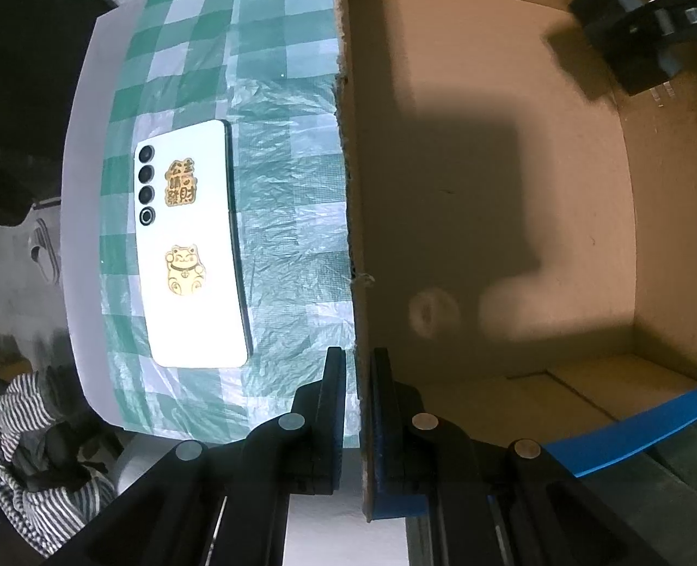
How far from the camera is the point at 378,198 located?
0.634ft

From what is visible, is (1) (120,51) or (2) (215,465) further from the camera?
(1) (120,51)

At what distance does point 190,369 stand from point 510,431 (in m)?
0.203

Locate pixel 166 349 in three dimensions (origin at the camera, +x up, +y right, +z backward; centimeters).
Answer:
(-4.8, -12.8, -20.8)

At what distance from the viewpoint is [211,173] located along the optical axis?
0.193m

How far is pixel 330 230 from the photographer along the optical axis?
19.9 centimetres

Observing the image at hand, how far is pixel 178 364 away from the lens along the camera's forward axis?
20.9 cm

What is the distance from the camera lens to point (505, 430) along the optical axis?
13.9cm

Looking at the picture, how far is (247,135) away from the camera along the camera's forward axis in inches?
7.60

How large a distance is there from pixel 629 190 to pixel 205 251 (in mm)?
315

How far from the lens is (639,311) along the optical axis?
19.1 centimetres

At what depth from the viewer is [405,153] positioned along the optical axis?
190mm

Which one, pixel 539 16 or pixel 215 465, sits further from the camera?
pixel 539 16

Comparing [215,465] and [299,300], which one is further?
[299,300]

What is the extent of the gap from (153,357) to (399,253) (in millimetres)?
187

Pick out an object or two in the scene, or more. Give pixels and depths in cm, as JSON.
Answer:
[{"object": "white phone", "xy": [187, 241], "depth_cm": 19.8}, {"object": "open cardboard box", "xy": [519, 208], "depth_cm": 19.2}]

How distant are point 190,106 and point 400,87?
0.144 metres

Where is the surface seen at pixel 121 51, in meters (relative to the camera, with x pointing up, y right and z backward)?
(0.198, -0.199, -0.186)
